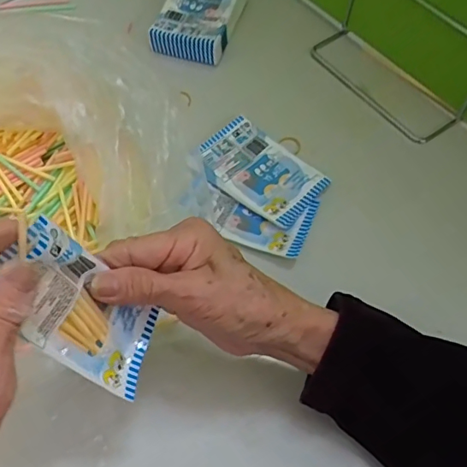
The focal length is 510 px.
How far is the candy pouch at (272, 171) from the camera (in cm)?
44.3
